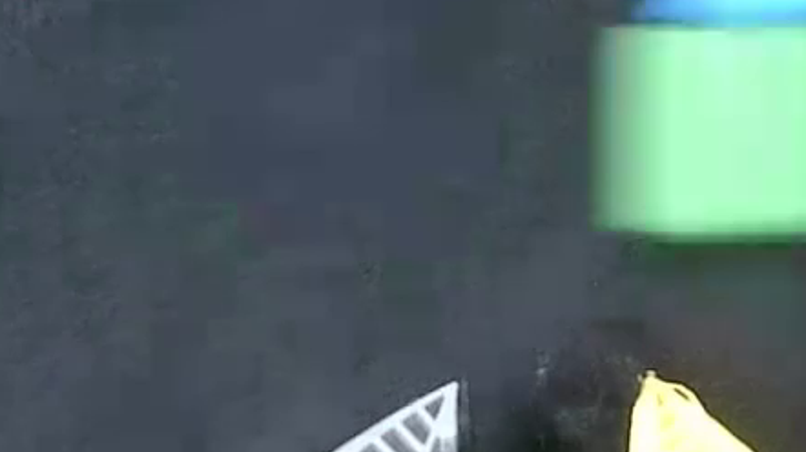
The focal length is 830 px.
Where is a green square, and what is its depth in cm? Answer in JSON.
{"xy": [737, 133], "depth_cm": 14.3}
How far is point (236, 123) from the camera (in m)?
0.143
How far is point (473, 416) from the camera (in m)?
0.139
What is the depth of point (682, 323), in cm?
14.0
